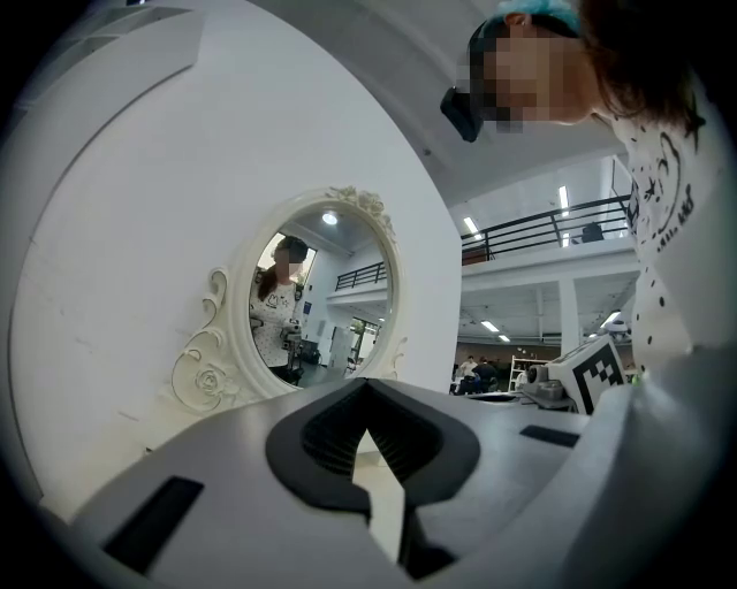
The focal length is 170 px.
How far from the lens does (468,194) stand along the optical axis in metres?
4.075

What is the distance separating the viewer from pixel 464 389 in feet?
13.305

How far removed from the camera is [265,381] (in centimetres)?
33.0

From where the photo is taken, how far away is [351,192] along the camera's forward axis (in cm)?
50.7

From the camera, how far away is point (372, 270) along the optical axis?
0.610m

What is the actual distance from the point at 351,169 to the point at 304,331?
1.988 feet

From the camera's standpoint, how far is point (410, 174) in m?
0.856

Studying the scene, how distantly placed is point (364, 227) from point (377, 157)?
41.7cm

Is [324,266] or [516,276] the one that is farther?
[516,276]

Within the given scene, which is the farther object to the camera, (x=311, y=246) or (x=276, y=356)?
(x=311, y=246)

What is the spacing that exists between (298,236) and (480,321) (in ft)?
17.860

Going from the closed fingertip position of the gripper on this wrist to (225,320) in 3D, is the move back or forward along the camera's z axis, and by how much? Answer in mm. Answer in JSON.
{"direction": "forward", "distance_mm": 186}

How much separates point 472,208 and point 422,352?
5.460 metres

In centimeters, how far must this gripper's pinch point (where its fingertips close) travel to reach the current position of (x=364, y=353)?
47.0

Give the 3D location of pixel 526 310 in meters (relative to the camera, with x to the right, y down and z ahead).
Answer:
(3.864, 0.369, 3.394)

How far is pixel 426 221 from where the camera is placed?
0.884 m

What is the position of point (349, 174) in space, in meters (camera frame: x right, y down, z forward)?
(-0.072, -0.453, 0.573)

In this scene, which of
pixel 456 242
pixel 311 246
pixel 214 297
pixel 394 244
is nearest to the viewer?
pixel 214 297

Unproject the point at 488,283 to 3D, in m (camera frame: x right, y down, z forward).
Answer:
(2.123, -0.203, 2.726)

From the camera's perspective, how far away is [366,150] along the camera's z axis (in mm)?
645

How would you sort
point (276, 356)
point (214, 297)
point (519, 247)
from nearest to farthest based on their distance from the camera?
point (214, 297)
point (276, 356)
point (519, 247)

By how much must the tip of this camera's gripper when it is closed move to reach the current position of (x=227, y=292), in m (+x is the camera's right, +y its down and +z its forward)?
(-0.298, -0.058, 0.190)

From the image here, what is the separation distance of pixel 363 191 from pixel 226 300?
510 mm

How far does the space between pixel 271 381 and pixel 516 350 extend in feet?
25.174

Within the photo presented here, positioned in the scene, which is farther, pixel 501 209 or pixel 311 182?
pixel 501 209

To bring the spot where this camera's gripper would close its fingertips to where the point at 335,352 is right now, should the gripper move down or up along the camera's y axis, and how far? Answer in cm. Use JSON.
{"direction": "down", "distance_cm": 11.8}

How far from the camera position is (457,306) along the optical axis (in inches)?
41.59
